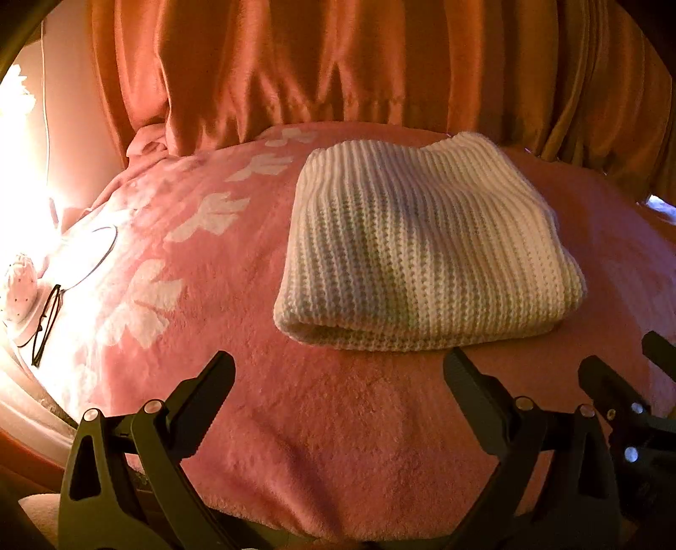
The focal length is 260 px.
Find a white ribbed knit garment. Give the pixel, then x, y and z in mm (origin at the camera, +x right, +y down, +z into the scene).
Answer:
[423, 250], at (50, -15, 146)

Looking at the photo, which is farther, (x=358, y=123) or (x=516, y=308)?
(x=358, y=123)

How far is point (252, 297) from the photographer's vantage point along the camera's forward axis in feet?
0.642

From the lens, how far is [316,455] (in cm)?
12.0

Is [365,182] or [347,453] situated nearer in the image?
[347,453]

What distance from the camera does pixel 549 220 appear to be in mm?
137

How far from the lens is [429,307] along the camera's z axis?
0.467ft

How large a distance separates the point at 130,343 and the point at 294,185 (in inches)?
10.45

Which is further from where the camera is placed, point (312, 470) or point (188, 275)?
point (188, 275)

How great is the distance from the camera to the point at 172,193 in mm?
350

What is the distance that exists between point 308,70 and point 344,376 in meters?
0.539

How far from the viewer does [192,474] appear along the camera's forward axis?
10.2 cm

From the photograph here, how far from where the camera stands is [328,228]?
157 mm

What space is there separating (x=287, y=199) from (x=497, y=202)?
0.226 meters

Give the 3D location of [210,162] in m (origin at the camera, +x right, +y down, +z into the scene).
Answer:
(-0.244, -0.222, 0.433)

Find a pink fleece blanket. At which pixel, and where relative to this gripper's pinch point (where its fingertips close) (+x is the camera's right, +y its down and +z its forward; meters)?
(330, 423), offset (-0.003, 0.050, 0.003)

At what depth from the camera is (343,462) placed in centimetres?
11.7

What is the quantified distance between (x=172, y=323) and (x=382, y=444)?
0.573 feet

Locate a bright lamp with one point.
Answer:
(17, 169)

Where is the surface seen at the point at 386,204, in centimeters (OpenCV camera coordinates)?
(3.2, -4.6, 16.1)
